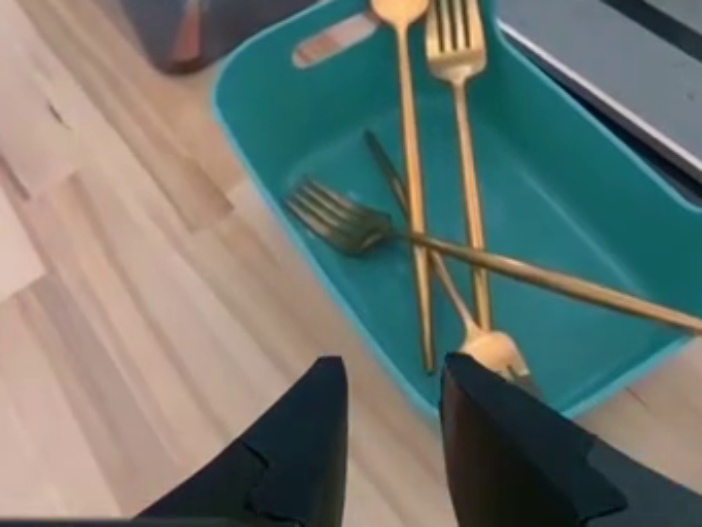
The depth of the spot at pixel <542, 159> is 33.2 centimetres.
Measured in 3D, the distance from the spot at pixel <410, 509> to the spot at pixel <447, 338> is 7.4 centimetres.
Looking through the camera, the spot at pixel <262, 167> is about 32.5 centimetres away.
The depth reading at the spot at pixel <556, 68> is 35.2 centimetres.
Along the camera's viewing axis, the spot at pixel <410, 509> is 26.5 centimetres out.
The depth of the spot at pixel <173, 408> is 29.5 centimetres.
